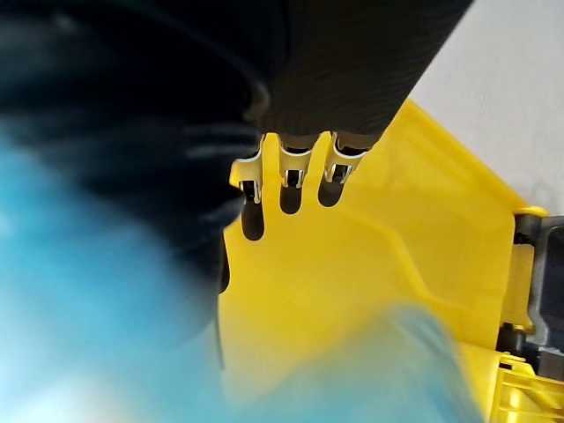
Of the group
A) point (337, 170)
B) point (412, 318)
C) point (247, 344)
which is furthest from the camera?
point (412, 318)

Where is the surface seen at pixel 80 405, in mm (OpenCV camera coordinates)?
(-90, 85, 123)

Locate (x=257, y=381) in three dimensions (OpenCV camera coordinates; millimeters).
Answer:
(-12, 110, 186)

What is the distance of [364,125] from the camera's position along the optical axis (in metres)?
0.081

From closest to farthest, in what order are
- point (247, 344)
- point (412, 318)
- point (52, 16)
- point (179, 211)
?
1. point (52, 16)
2. point (179, 211)
3. point (247, 344)
4. point (412, 318)

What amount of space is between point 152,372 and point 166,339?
11.7 cm

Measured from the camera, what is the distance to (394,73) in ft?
0.198

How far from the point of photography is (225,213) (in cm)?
6.2

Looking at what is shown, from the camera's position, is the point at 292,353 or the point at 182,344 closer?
the point at 182,344

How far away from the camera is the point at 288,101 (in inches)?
2.65

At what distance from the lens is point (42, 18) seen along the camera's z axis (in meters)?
0.033

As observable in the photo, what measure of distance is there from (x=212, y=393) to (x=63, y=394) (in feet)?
0.281

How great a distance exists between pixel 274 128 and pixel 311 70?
24 millimetres

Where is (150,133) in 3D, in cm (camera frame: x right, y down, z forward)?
(-2.1, -1.5, 4.6)

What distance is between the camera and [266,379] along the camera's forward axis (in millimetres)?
189

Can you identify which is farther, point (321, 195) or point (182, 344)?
point (321, 195)

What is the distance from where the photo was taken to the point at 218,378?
6.88 inches

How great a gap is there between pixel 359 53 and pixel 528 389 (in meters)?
0.319

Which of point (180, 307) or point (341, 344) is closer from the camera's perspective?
point (180, 307)

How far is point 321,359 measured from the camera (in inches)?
8.08

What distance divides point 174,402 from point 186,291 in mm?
138

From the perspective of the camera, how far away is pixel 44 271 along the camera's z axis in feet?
0.162

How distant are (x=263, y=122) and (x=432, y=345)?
27.0 cm
